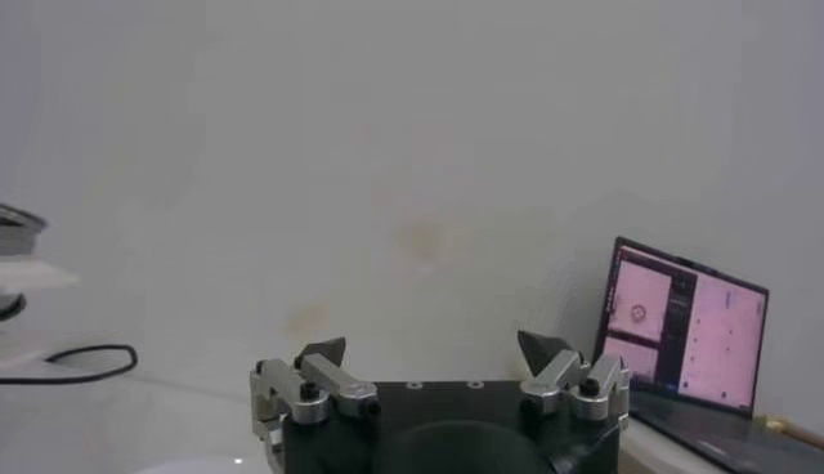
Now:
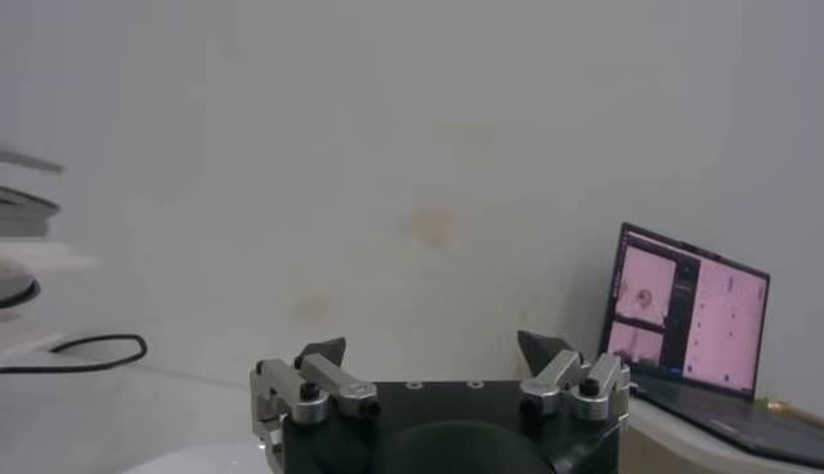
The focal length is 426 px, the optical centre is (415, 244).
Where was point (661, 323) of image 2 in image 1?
[655, 339]
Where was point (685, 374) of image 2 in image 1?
[680, 390]
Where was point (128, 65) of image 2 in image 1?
[126, 79]
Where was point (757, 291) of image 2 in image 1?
[756, 307]
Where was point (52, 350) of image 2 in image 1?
[47, 360]
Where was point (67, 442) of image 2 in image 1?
[53, 454]
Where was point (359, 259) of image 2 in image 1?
[352, 271]
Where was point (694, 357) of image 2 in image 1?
[690, 373]
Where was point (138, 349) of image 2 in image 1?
[129, 360]
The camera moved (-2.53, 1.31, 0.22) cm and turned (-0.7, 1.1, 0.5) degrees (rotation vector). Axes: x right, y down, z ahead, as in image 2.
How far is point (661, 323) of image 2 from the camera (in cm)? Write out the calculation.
Same point in image 1: (655, 339)
Lens distortion: small
With the camera's turn undone = (655, 339) rotated by (0.7, -1.1, -0.5) degrees = (645, 331)
Shift in x = 645 - 661 = -16 px
Pixels from centre = 645 - 415 = 230 px
Depth = (focal length * move right - pixels from centre * move ahead) / shift = (426 * (-2.53) - 230 * 0.22) / (-16) = (-1077.78 - 50.6) / (-16) = -1128.38 / (-16) = 70.5 cm
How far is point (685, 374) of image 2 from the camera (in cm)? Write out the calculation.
Same point in image 1: (680, 390)
Lens distortion: small
With the camera's turn undone = (680, 390) rotated by (0.7, -1.1, -0.5) degrees = (669, 380)
Shift in x = 669 - 685 = -16 px
Pixels from centre = 669 - 415 = 254 px
Depth = (focal length * move right - pixels from centre * move ahead) / shift = (426 * (-2.53) - 254 * 0.22) / (-16) = (-1077.78 - 55.88) / (-16) = -1133.66 / (-16) = 70.9 cm
